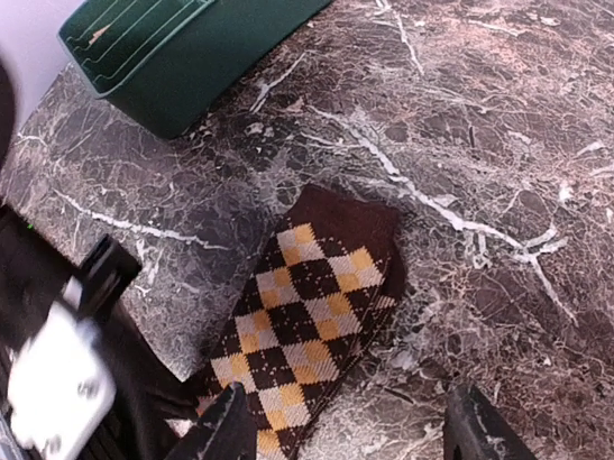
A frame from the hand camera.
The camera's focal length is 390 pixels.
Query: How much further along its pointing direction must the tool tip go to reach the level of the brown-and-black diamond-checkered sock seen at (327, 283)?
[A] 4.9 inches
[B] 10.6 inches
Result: A
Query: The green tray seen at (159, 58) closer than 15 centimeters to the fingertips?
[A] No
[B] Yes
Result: A
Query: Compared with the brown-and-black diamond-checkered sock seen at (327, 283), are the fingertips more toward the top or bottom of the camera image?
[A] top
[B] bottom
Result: B
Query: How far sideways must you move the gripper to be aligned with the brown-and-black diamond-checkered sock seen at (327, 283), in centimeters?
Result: 1.4 centimeters left
